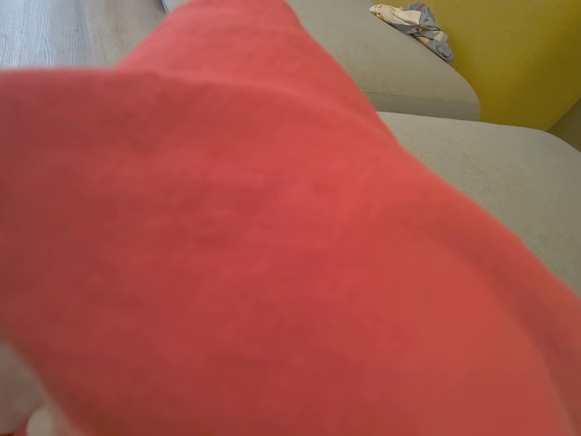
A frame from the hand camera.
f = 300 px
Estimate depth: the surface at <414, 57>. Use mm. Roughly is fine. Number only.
634

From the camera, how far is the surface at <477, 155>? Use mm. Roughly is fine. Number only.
402

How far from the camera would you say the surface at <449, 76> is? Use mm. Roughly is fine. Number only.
649

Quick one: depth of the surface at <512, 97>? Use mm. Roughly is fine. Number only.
699

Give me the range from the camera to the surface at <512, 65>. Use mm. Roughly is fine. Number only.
677

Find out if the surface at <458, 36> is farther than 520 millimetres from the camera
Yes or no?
Yes

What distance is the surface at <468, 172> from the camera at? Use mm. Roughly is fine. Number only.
357

